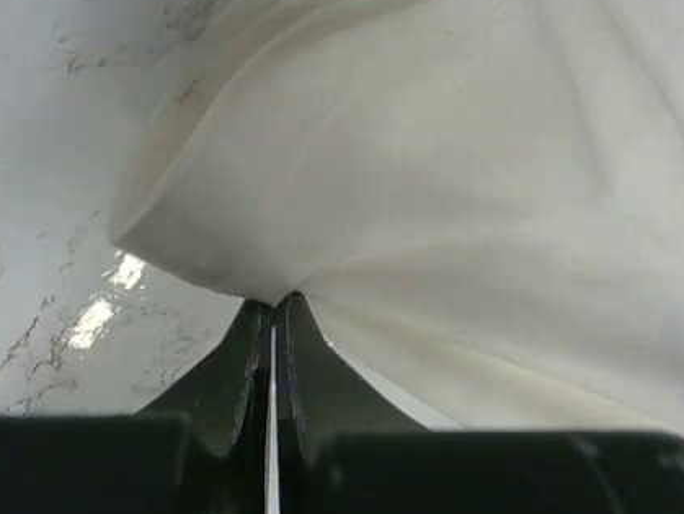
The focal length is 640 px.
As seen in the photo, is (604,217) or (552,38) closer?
(552,38)

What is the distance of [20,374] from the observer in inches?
6.76

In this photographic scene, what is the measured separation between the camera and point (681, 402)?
0.896ft

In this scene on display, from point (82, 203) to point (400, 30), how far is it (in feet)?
0.297

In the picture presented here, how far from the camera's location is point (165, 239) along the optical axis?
14.9 cm

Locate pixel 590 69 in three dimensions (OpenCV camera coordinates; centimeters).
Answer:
(7.1, -5.4, 18.9)

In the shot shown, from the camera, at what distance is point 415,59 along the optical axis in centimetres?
16.1

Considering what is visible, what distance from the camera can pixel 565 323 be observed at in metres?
0.225

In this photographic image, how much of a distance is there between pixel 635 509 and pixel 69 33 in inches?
5.69

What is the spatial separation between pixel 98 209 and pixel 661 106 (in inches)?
6.83

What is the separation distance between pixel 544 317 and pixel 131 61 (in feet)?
0.500

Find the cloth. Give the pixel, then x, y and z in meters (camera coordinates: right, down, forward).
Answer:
(484, 159), at (0.040, -0.028, 0.184)

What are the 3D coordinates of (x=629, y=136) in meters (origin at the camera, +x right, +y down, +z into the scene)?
(0.089, -0.038, 0.206)

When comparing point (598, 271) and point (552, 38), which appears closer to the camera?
point (552, 38)

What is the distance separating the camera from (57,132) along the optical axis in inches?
5.79

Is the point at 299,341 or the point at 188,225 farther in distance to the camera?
the point at 188,225

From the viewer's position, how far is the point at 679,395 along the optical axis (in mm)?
271

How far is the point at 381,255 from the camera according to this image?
0.175m
